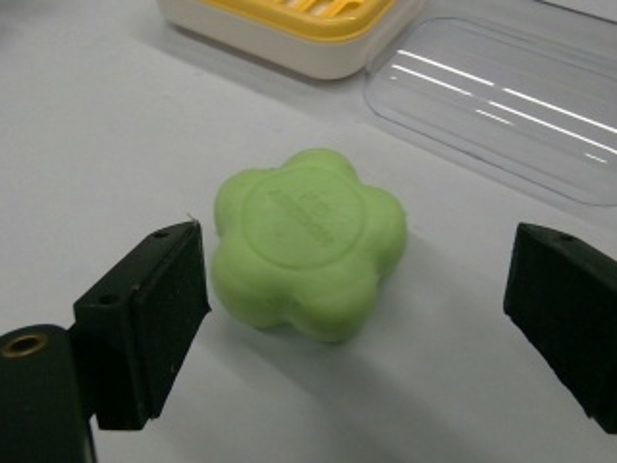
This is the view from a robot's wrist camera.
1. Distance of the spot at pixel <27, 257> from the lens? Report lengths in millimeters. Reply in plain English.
Along the camera's viewing axis, the spot at pixel <27, 257> is 166 mm out.
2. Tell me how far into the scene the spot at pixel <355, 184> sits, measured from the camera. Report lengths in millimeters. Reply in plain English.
The range from the camera to the spot at pixel <355, 184> is 136 mm.
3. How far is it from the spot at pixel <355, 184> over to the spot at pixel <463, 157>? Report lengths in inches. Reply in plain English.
The spot at pixel <355, 184> and the spot at pixel <463, 157> sit about 2.9 in from each other.
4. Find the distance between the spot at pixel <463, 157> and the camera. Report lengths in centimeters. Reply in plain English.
Seen from the camera, the spot at pixel <463, 157> lies at a depth of 18.4 cm.
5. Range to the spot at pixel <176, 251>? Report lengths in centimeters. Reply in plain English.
The distance between the lens and the spot at pixel <176, 251> is 8.0 cm.
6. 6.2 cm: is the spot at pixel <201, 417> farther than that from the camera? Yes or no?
yes
